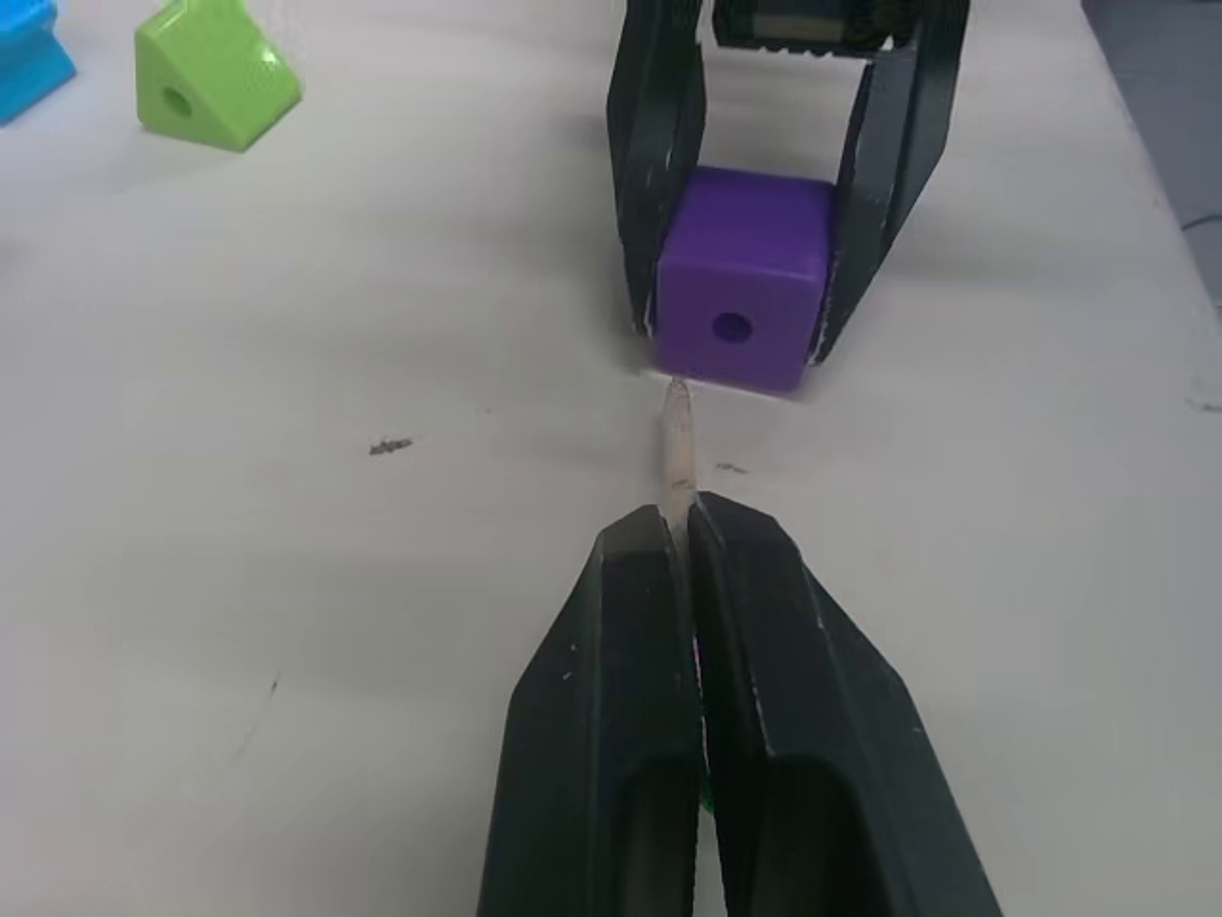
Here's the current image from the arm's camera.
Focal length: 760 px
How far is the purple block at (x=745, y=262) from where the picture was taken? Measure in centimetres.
12.6
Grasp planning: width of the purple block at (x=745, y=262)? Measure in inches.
1.1
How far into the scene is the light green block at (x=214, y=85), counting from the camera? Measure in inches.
7.3
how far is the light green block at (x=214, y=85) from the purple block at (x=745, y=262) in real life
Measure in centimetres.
14.6
